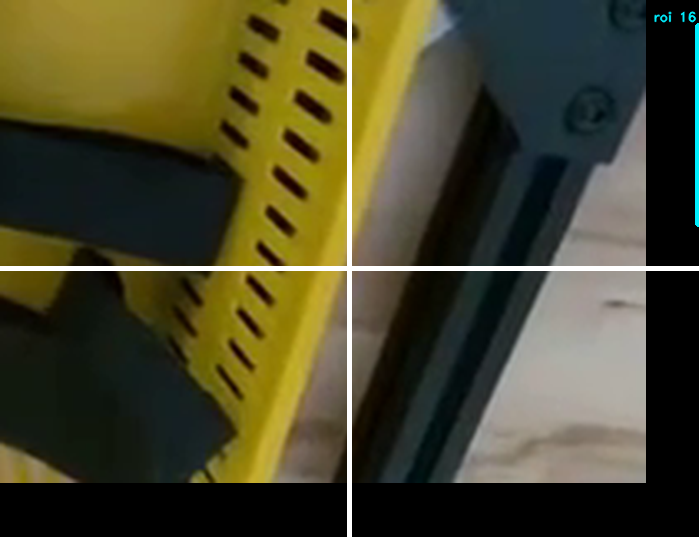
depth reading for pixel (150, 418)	0.209 meters
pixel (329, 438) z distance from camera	0.281 meters
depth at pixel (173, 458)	0.210 meters
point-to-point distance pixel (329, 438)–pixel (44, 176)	0.111 meters
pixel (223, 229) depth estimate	0.219 meters
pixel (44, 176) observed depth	0.210 meters
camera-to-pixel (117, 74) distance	0.219 meters
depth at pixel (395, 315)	0.270 meters
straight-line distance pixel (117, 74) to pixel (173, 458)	0.078 meters
